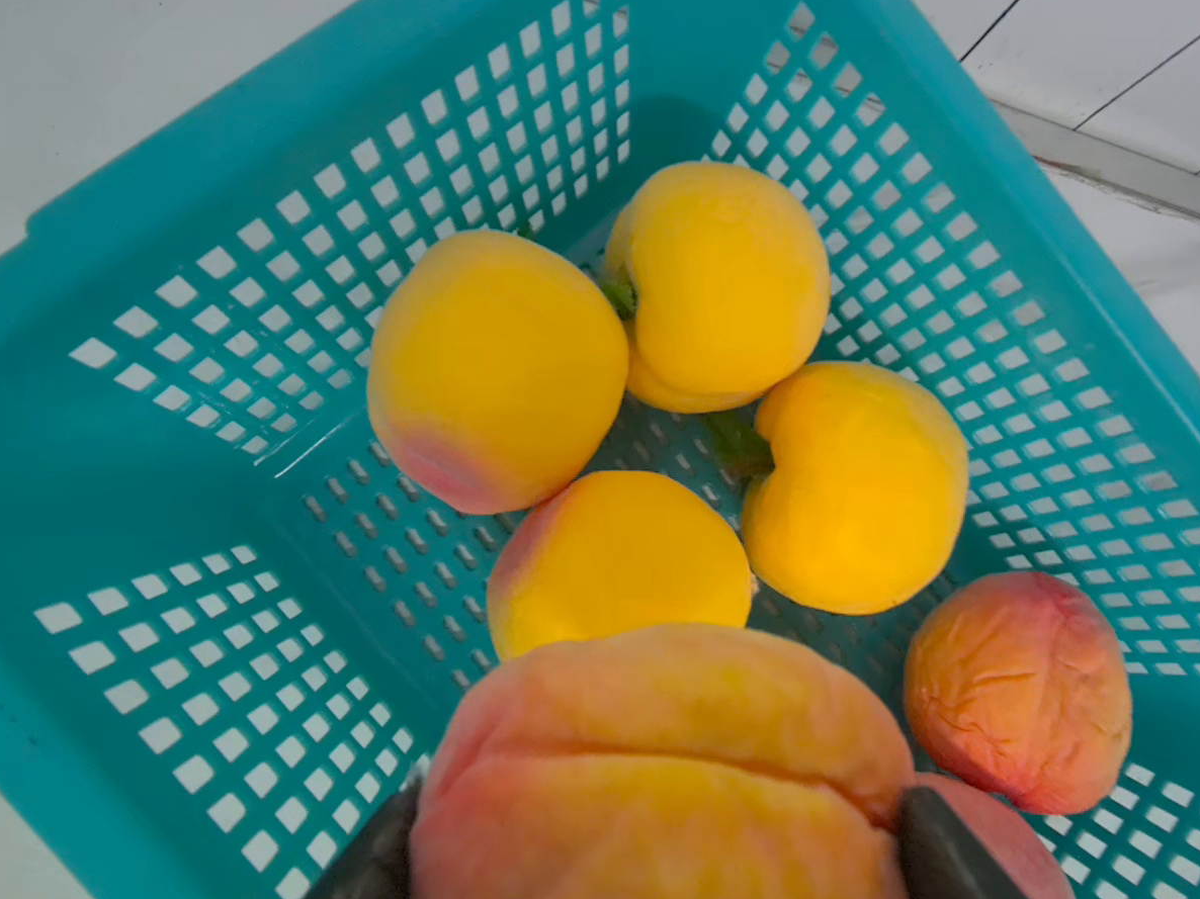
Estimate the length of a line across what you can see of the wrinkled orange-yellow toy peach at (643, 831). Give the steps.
Physical span ≈ 5.7 cm
Edges: (413, 831), (891, 831)
Apparent span = 891 − 413 = 478 px
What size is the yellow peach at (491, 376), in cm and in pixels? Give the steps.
Physical span ≈ 7.0 cm
Edges: (421, 485), (566, 260)
Apparent span = √((566 − 421)² + (485 − 260)²) = 268 px
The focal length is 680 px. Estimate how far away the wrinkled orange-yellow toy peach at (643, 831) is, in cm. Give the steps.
Distance from the camera = focal length × physical span ÷ apparent span = 680 × 5.7 ÷ 478 = 8.1 cm
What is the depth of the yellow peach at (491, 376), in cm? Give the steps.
Distance from the camera = focal length × physical span ÷ apparent span = 680 × 7.0 ÷ 268 = 17.8 cm
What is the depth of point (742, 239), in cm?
19.5
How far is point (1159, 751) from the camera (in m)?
0.251
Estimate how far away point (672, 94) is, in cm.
23.5
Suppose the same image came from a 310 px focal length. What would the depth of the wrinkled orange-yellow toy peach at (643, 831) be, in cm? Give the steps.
Distance from the camera = focal length × physical span ÷ apparent span = 310 × 5.7 ÷ 478 = 3.7 cm
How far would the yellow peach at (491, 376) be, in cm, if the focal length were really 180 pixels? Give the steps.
Distance from the camera = focal length × physical span ÷ apparent span = 180 × 7.0 ÷ 268 = 4.7 cm
